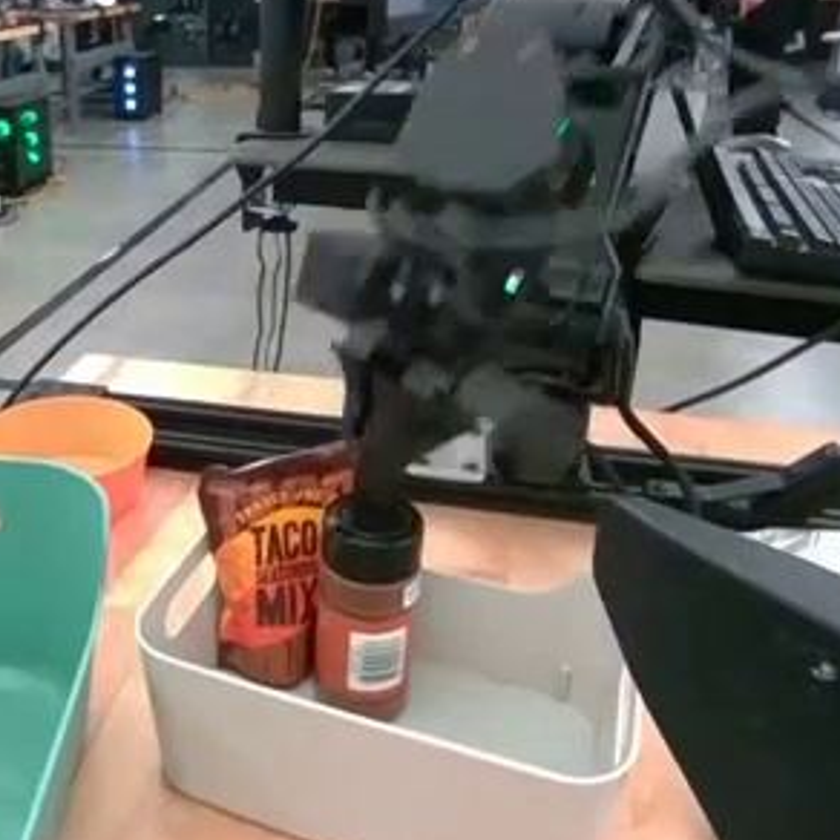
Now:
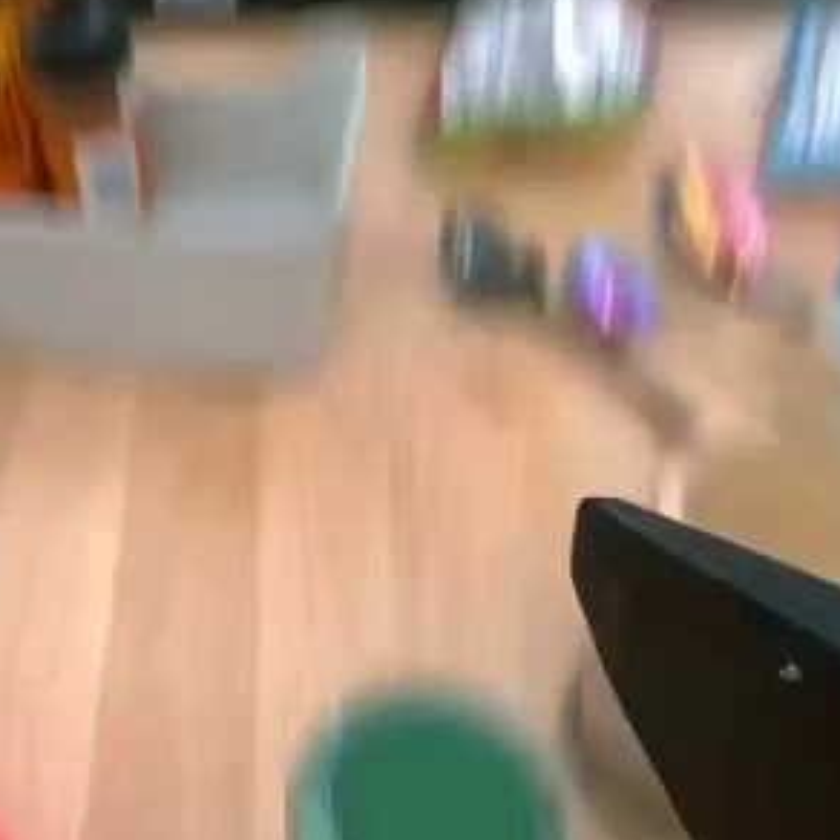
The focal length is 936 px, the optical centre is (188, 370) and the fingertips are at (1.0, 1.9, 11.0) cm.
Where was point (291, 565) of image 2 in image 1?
out of view
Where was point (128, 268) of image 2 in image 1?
[401, 771]
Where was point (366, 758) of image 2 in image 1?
out of view
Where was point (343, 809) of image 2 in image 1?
out of view
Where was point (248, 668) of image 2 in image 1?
out of view
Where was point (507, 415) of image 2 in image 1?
out of view
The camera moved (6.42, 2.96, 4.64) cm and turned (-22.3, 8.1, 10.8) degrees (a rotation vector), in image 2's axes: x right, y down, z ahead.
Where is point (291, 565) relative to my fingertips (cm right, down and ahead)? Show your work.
In image 1: out of view, so can't triangulate
Estimated depth ≈ 30.9 cm
Right of the camera = (x - centre x) × depth / focal length = (291 - 188) × 30.9 / 936 = 3.4 cm
Down from the camera = (y - centre y) × depth / focal length = (565 - 370) × 30.9 / 936 = 6.4 cm
From the fingertips = (right, down, depth) - fingertips = (3.4, 6.4, 30.9) - (1.0, 1.9, 11.0) = (2.4, 4.5, 19.9) cm
Between the fingers? no
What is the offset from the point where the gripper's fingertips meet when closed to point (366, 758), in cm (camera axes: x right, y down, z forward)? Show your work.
In image 1: out of view, so can't triangulate
Estimated depth ≈ 16.0 cm
Right of the camera = (x - centre x) × depth / focal length = (366 - 188) × 16.0 / 936 = 3.0 cm
Down from the camera = (y - centre y) × depth / focal length = (758 - 370) × 16.0 / 936 = 6.6 cm
From the fingertips = (right, down, depth) - fingertips = (3.0, 6.6, 16.0) - (1.0, 1.9, 11.0) = (2.0, 4.7, 5.0) cm
Between the fingers? no
